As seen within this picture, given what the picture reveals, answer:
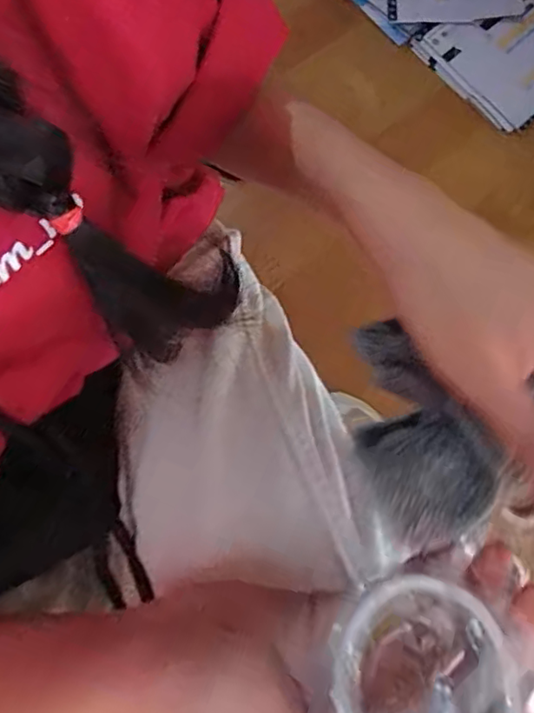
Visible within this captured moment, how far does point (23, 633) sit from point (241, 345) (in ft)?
0.495

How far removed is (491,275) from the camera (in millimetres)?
187

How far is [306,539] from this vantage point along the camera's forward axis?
0.930 ft

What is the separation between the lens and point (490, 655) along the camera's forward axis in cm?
18.0

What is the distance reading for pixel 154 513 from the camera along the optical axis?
31.0 centimetres

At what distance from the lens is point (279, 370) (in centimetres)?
34.2

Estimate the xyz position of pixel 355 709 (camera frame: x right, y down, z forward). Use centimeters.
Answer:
(2.8, 9.1, 17.8)

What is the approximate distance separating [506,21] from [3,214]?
73.4cm

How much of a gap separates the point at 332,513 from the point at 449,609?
0.100m

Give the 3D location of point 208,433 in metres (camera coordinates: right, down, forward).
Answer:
(-0.025, 0.034, 0.314)

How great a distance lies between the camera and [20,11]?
0.169 meters

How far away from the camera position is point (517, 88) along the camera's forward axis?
623 millimetres

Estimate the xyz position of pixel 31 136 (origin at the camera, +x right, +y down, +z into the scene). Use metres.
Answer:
(-0.075, -0.073, 0.184)

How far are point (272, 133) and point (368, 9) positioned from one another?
0.621 meters

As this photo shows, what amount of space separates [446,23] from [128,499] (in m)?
0.695

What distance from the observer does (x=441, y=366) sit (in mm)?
191

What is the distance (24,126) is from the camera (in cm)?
18.1
